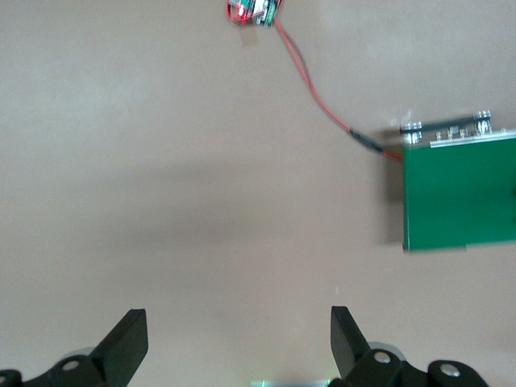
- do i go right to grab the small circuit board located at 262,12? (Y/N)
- Y
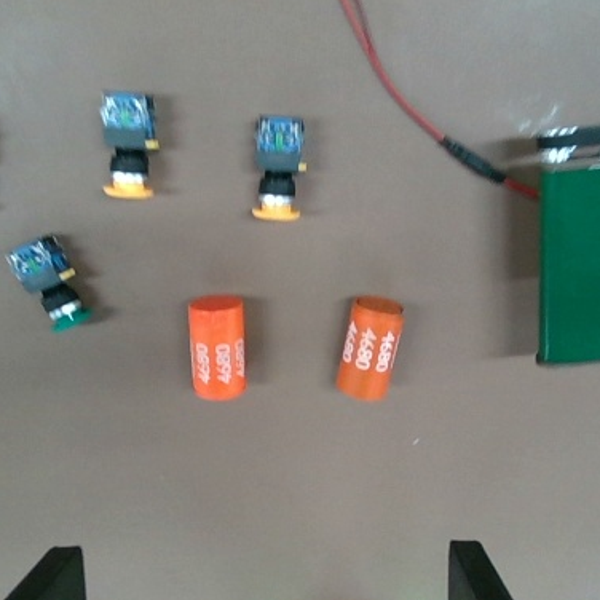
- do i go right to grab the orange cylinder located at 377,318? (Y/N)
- Y
